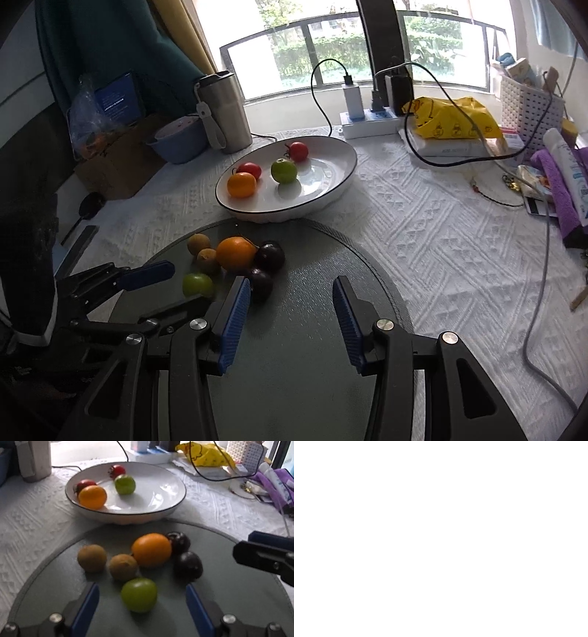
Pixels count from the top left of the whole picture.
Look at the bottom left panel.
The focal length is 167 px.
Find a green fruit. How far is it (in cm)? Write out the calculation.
Pixel: (139, 595)
Edge pixels: (120, 595), (157, 595)
Span in pixels = 157 - 120 = 37 px
Actual span ≈ 2.8 cm
Depth = focal length × actual span / span in pixels = 167 × 2.8 / 37 = 12.6 cm
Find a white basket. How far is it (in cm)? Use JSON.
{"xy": [247, 449], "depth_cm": 32.2}
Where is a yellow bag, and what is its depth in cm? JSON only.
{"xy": [205, 454], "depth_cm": 30.7}
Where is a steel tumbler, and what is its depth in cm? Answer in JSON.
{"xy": [35, 444], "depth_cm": 22.5}
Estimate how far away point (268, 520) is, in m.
0.26
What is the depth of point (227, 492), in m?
0.31
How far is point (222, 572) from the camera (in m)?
0.17
